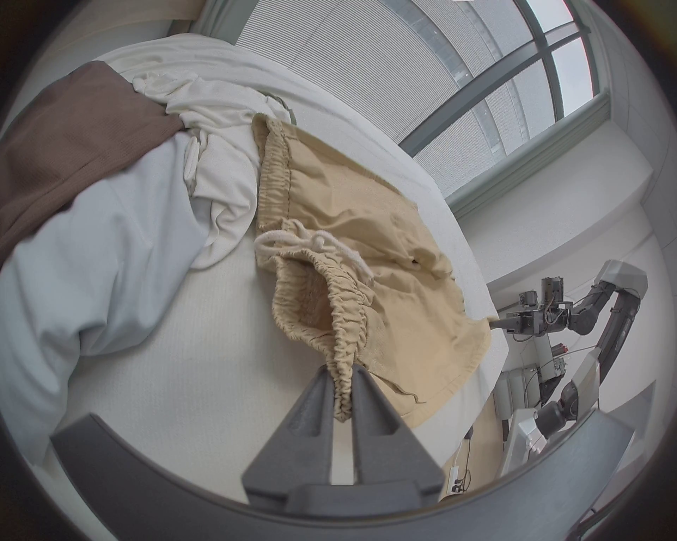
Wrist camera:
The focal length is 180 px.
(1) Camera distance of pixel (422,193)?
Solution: It's about 0.70m away.
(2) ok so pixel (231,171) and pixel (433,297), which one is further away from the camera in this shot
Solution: Pixel (433,297) is the more distant one.
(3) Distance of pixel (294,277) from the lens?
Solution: Around 0.11m.
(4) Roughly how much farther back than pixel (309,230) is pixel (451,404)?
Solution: That's about 0.06m.
